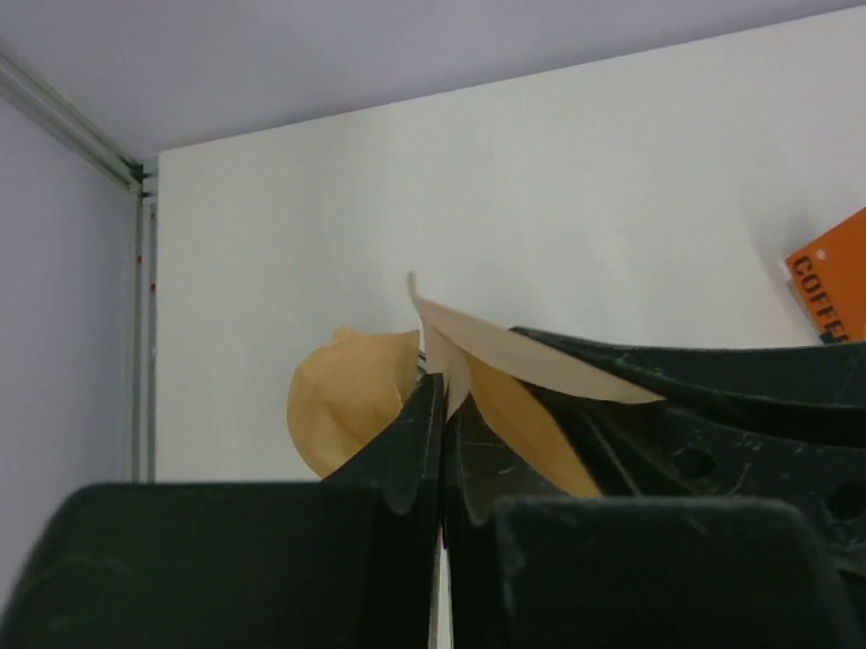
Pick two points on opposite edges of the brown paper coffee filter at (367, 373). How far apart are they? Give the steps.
Real span ≈ 10.4 cm
Endpoints: (292, 439), (415, 331)
Span in pixels = √((415 - 292)² + (439 - 331)²) = 164 px
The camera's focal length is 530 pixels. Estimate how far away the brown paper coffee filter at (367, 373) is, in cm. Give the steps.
Depth = focal length · real span / span in pixels = 530 · 10.4 / 164 = 33.6 cm
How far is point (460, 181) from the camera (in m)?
0.636
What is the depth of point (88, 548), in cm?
3.2
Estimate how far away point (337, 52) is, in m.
0.605
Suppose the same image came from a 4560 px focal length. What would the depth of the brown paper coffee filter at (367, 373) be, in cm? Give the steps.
Depth = focal length · real span / span in pixels = 4560 · 10.4 / 164 = 289.2 cm
